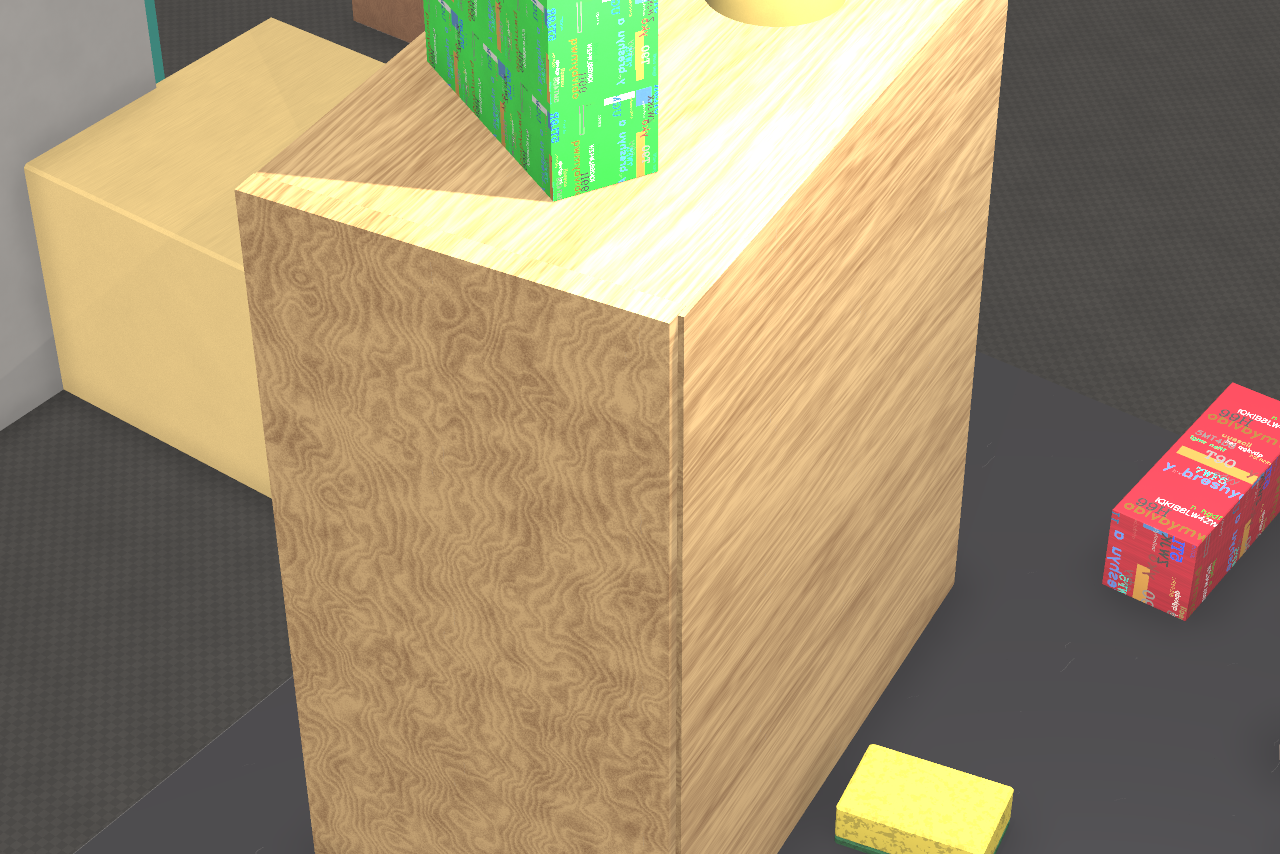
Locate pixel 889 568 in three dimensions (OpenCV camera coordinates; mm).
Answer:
(170, 97, 1778)

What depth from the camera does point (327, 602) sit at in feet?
5.145

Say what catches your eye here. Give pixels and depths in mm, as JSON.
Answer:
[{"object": "sponge", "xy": [920, 808], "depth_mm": 1720}]

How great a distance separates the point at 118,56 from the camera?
299.6 cm

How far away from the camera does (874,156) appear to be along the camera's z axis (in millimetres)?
1499

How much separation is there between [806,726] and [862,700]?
0.113 m

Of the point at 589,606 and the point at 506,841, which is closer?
the point at 589,606

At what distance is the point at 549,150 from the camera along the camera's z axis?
1.374 metres

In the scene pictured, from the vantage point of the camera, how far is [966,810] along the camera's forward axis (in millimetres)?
1718

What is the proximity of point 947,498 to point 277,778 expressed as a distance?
1.675 feet

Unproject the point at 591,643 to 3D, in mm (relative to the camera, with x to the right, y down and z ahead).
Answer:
(-27, 122, 1472)

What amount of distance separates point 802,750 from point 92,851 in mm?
479

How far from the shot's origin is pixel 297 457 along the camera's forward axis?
150.5 centimetres

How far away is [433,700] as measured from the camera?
1.572m

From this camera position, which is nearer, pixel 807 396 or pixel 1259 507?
pixel 807 396

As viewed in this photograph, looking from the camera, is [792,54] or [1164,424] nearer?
[792,54]

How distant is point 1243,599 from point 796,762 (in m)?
0.417

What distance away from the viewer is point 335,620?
1.574 metres
